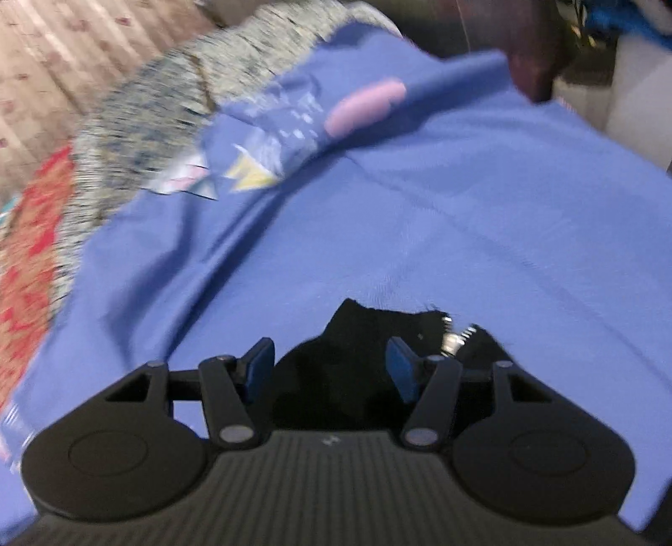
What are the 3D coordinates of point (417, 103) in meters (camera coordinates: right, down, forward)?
(0.072, -0.132, 0.215)

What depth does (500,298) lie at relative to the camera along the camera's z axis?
151 mm

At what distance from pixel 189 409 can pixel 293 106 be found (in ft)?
0.817

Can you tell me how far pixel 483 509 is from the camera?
0.034 metres

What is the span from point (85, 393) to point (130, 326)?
90 mm

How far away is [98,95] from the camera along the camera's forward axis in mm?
624

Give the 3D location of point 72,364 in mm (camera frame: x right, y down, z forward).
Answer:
(-241, 91, 209)

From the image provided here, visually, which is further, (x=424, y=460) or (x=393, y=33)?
(x=393, y=33)

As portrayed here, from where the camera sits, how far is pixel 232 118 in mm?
259

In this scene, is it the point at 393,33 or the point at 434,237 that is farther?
the point at 393,33

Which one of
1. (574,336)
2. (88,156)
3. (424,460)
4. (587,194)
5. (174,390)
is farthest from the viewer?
(88,156)

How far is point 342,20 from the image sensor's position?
10.62 inches

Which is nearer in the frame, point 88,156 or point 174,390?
point 174,390

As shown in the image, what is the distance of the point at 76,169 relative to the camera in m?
0.342

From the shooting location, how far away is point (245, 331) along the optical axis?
205mm

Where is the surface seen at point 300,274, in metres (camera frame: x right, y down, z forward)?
(-0.018, 0.004, 0.210)

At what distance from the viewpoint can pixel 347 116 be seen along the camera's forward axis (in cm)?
21.6

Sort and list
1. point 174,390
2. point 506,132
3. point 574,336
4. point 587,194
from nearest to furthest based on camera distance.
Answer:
point 174,390 < point 574,336 < point 587,194 < point 506,132

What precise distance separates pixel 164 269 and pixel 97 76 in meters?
0.845

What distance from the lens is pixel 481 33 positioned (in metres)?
0.209

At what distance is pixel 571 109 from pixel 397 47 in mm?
177

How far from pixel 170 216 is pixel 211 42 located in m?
0.333

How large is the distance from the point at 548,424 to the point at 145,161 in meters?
0.368
